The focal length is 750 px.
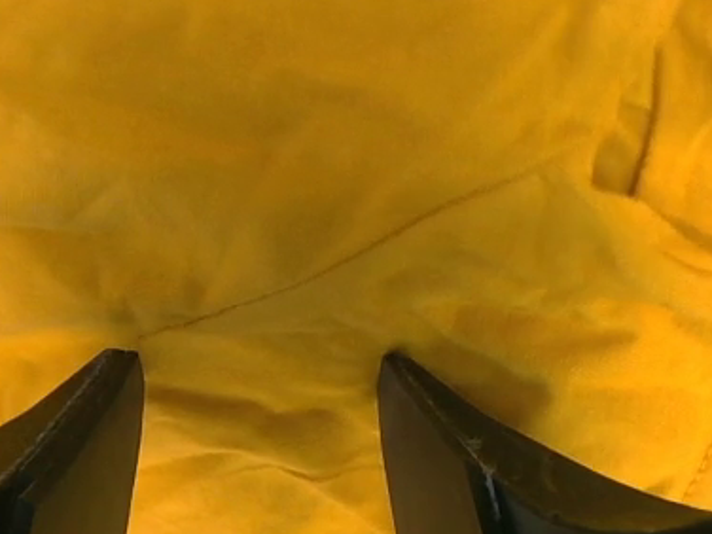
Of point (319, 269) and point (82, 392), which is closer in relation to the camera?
point (82, 392)

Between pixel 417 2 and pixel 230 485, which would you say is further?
pixel 230 485

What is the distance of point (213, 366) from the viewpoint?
0.148 m

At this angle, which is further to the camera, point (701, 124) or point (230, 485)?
point (230, 485)

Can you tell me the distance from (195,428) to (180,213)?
4.9 centimetres

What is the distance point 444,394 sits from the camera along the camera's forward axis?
0.390 ft

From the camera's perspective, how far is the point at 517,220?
0.126m

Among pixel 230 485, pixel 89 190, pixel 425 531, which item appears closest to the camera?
pixel 425 531

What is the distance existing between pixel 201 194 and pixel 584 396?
76 millimetres

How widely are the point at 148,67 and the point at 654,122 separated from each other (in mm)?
81

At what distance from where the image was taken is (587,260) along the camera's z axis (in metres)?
0.125

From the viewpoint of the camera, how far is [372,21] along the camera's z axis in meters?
0.117

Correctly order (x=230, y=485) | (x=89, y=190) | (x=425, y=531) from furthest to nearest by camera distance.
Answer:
(x=230, y=485) > (x=89, y=190) > (x=425, y=531)

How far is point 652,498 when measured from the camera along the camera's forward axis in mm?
80

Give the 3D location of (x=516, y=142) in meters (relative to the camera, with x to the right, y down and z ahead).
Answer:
(0.025, -0.020, 0.121)

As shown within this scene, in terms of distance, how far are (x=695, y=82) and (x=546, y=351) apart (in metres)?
0.048

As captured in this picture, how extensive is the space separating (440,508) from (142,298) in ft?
0.232

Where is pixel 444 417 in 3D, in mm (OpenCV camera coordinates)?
(12, 21, 107)

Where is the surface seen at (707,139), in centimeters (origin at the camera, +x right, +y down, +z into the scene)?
(5.2, -1.9, 11.7)

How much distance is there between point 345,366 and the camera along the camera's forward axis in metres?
0.146

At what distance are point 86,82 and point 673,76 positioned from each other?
93 millimetres

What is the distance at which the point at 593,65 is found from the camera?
0.377ft

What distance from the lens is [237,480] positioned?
0.161 metres
